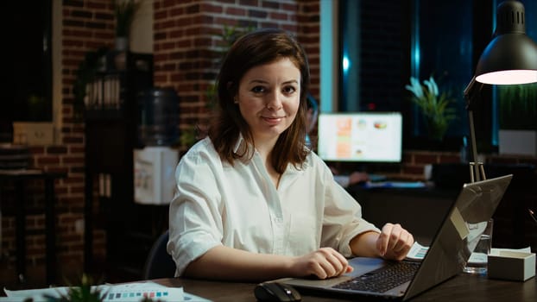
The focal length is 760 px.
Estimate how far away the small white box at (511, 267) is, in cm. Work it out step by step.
Opposite edges: (487, 264), (535, 267)
Real size: about 10.5 cm
Apparent size = sqrt((535 - 487)^2 + (267 - 264)^2) = 48 px
Depth = focal length * real size / apparent size = 760 * 10.5 / 48 = 166.2 cm
